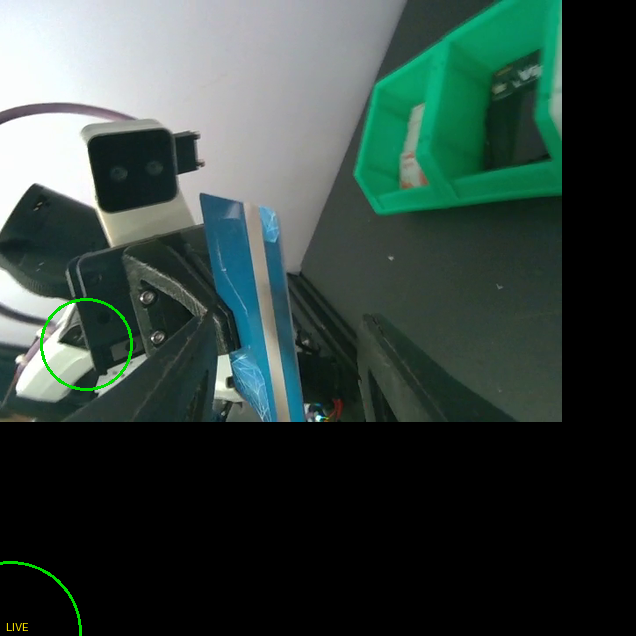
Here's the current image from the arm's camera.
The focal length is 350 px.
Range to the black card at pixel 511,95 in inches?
Roughly 14 in
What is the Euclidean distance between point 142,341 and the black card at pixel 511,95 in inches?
Roughly 16 in
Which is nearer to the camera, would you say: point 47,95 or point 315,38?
Point 47,95
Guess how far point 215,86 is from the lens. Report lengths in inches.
Roughly 26 in
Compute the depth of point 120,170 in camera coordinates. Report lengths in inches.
Roughly 7 in
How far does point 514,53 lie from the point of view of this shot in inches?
Roughly 14 in
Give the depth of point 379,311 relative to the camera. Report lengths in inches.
Roughly 18 in
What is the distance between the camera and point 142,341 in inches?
Roughly 8 in
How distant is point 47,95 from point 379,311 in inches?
Roughly 25 in
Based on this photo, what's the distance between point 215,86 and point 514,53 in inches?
Roughly 19 in
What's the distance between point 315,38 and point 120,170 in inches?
Roughly 24 in
